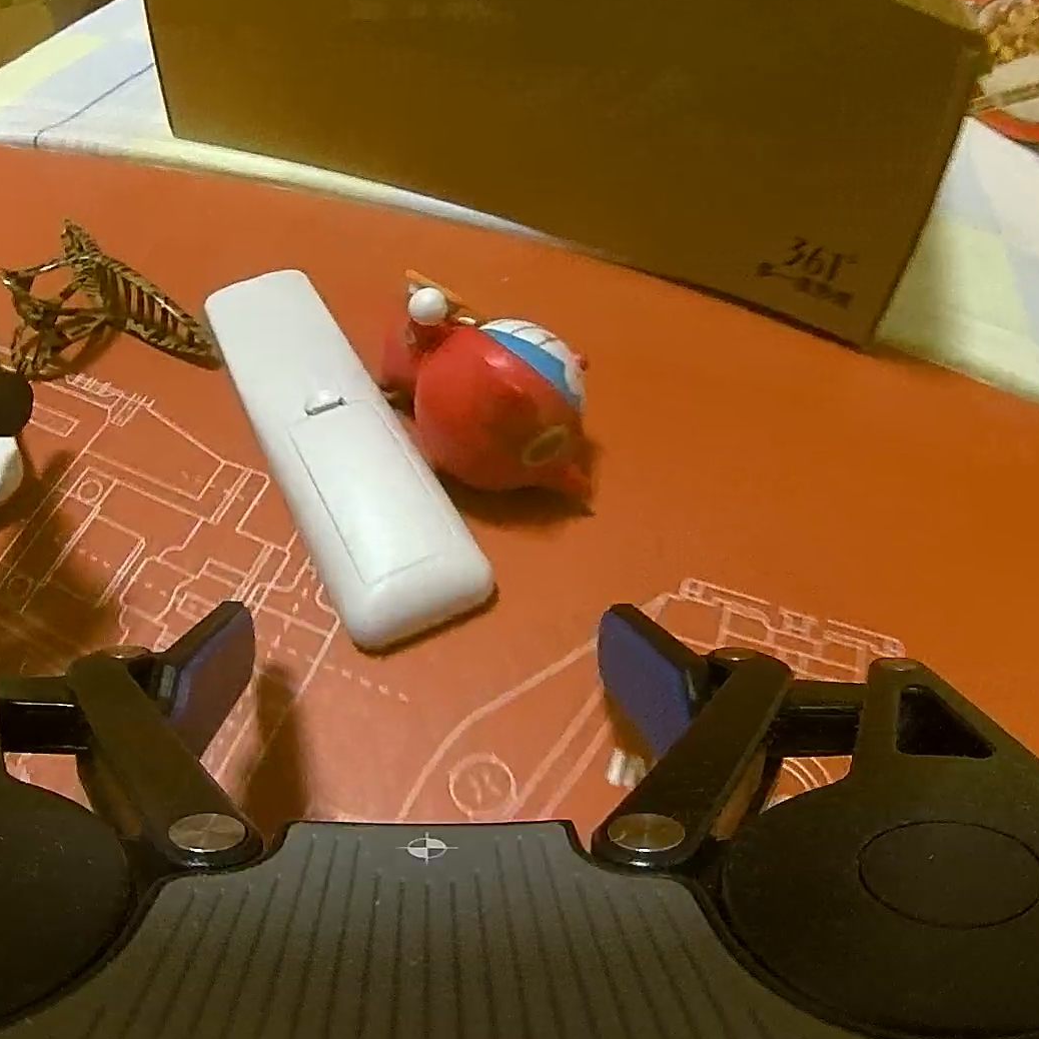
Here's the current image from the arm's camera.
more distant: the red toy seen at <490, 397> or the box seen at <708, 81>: box
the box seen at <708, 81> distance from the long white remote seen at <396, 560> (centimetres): 17.1
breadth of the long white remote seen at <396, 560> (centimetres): 3.6
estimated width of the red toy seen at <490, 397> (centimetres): 4.3
